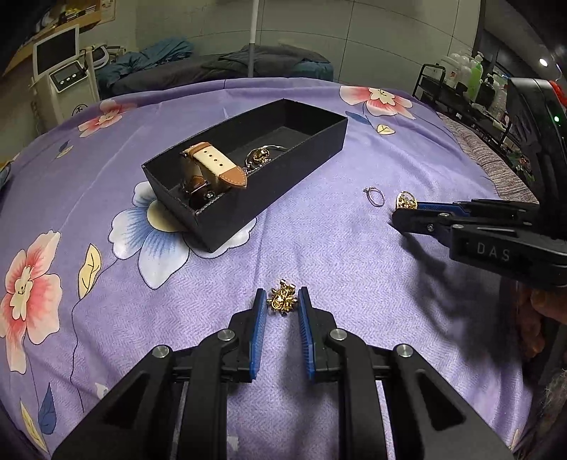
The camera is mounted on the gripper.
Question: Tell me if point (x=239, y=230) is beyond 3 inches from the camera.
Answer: yes

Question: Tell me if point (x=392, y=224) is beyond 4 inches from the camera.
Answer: yes

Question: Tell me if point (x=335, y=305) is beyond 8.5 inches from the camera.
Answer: no

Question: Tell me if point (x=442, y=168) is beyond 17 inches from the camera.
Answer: no

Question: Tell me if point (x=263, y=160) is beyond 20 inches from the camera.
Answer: no

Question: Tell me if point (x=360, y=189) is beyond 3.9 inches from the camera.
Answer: yes

